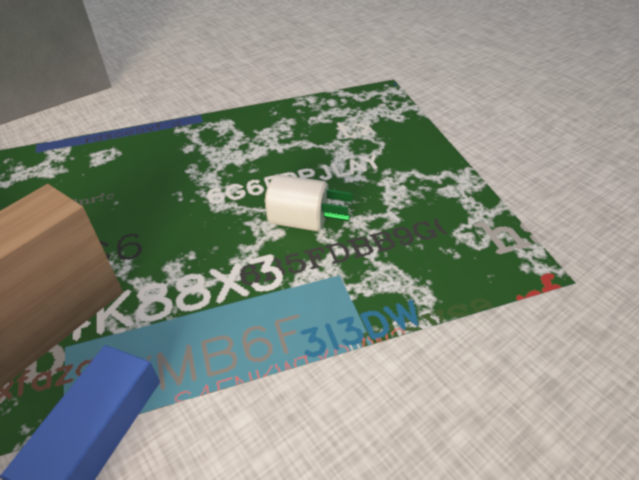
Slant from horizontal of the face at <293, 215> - 90 degrees
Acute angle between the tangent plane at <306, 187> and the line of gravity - 89 degrees
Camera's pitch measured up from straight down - 44 degrees
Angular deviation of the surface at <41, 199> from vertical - 90 degrees
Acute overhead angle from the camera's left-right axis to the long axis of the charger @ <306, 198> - 14 degrees
